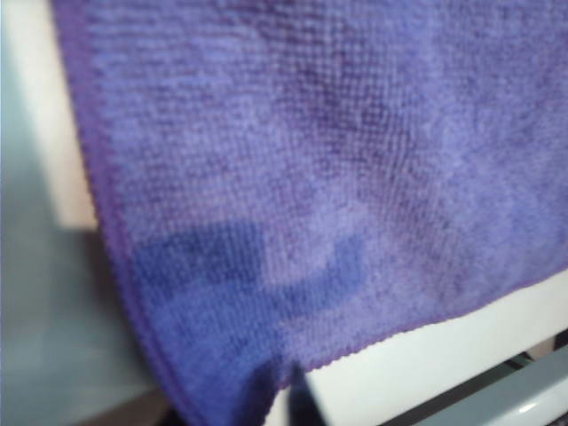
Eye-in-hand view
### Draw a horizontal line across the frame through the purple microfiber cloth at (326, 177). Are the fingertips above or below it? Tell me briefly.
In the frame, the fingertips are below the purple microfiber cloth at (326, 177).

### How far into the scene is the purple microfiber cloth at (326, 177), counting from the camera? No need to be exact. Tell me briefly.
Approximately 91 mm.

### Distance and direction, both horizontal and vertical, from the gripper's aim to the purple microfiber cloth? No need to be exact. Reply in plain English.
Needs 17 mm to the right and 42 mm up to point at the purple microfiber cloth.

